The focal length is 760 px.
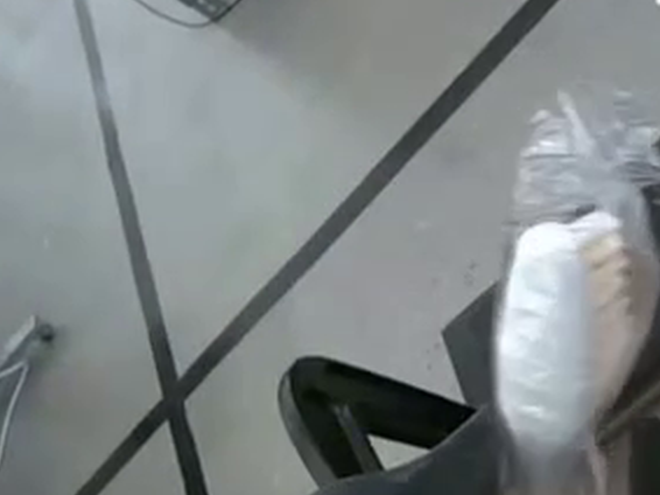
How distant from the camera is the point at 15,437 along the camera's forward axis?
251.9 cm

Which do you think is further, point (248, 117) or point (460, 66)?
point (248, 117)

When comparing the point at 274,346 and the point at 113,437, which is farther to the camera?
the point at 113,437

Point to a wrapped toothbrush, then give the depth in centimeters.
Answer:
(558, 330), 9.4 centimeters

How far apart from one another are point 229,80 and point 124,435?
1032 millimetres

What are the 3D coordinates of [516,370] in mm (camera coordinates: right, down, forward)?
(25, 16, 97)

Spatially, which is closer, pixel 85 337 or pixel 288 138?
pixel 288 138

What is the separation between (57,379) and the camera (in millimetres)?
2452

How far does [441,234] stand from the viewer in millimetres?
1514

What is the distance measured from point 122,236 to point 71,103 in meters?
0.886

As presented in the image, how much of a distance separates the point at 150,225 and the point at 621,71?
1490mm

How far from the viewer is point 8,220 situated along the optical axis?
10.348ft

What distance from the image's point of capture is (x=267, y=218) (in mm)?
1962

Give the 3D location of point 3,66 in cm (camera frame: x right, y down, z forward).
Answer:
(-141.7, -79.3, 381.2)

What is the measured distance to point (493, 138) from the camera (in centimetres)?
150.5

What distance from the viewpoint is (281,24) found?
224.2 cm

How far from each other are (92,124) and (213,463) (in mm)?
1556

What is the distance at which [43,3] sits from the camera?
147.61 inches
